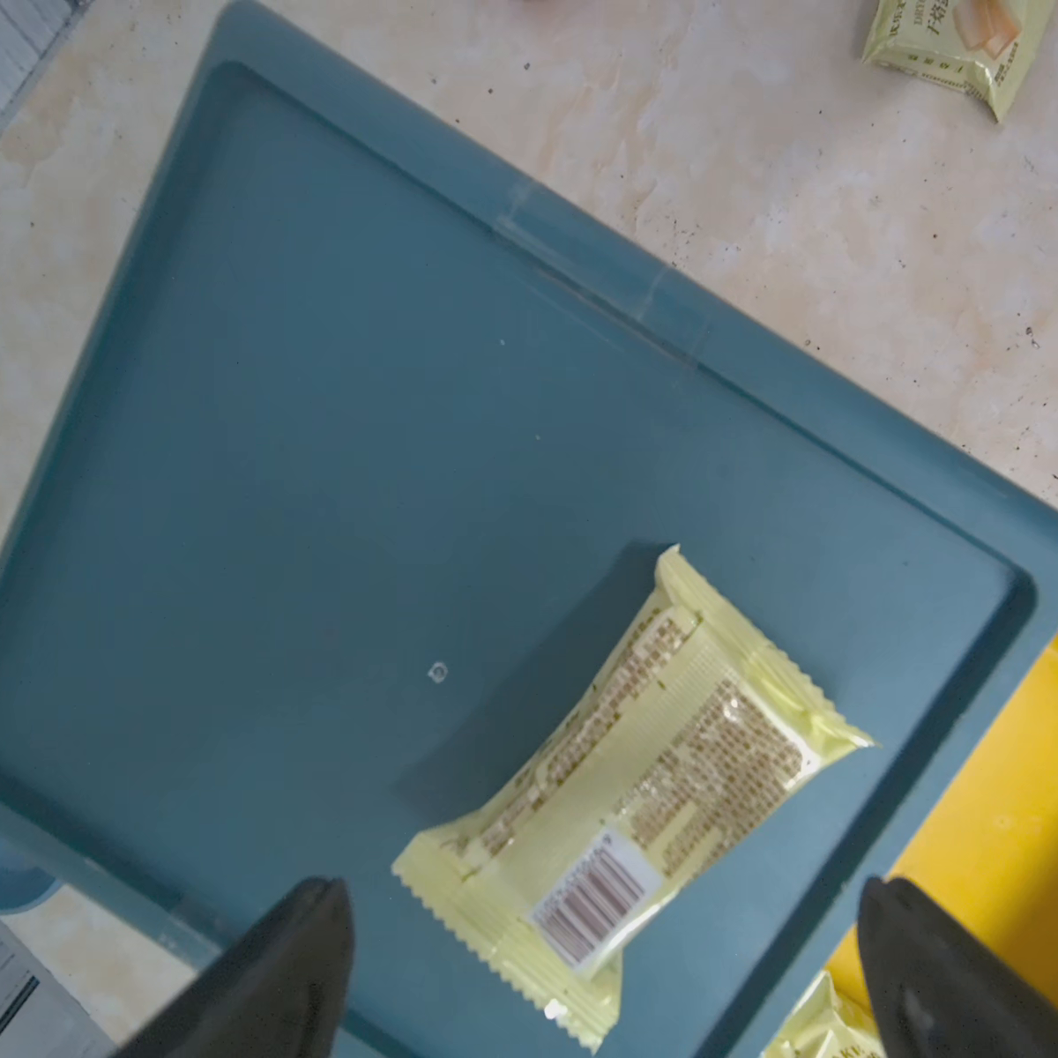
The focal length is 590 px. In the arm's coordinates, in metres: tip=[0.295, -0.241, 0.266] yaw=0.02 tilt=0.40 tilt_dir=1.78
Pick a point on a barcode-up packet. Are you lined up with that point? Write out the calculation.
Barcode-up packet: pixel (698, 733)
Where the gripper would land: (593, 824)
Offset right in the image ≈ 0.020 m
Offset up in the image ≈ 0.018 m
Image right, in the arm's axes = (cos(yaw), sin(yaw)) = (cos(0.02), sin(0.02)) = (1.000, 0.020)
Image up, in the arm's axes = (-sin(yaw), cos(yaw)) = (-0.020, 1.000)
Move = offset right × image right + offset up × image up = 0.020 × (1.000, 0.020) + 0.018 × (-0.020, 1.000) = (0.020, 0.018) m
Target = tip + move = (0.295, -0.241) + (0.020, 0.018) = (0.315, -0.223) m
Distance to move = √(0.020² + 0.018²) = 0.027 m
Lined up (within 0.02 m)? 0.027 ≥ 0.02, so no
